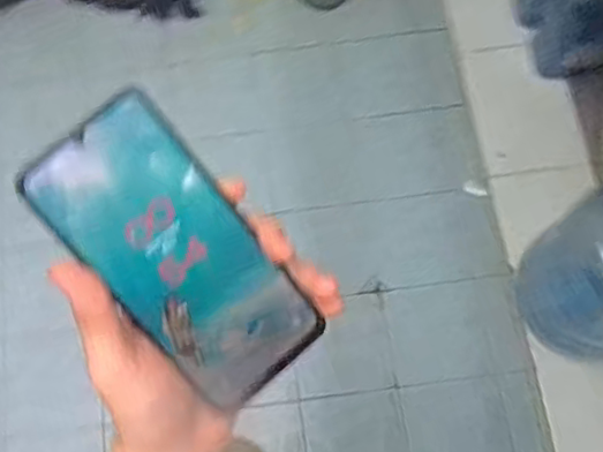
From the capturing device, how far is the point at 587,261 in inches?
52.90

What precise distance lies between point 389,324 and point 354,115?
0.55 metres

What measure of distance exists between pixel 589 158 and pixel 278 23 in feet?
2.58

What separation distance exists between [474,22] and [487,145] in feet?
0.92

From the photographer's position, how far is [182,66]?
179.4 cm

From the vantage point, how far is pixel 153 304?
0.36 meters

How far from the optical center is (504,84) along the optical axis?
1692 mm

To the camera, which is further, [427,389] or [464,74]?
[464,74]

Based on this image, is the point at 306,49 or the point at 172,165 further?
the point at 306,49

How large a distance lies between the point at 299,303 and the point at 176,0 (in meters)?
1.53

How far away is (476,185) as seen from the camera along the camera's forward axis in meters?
1.59

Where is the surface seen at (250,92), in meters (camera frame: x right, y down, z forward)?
(-0.128, -0.337, 1.846)

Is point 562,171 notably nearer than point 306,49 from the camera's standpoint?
Yes

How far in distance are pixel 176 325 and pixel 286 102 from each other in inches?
60.08

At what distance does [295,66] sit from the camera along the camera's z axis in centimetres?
183.4

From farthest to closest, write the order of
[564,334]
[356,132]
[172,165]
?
[356,132] → [564,334] → [172,165]

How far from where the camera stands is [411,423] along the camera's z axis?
1.50 m

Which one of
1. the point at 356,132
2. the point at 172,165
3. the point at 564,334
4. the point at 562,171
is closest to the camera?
the point at 172,165

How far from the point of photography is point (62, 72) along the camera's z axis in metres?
1.72

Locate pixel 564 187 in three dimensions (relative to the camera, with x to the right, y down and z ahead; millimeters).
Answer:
(569, -84, 1623)

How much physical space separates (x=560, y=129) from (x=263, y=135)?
70.2cm

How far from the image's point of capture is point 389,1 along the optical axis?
175.0 cm

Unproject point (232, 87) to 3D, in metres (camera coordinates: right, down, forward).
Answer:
(-0.175, -0.350, 1.839)
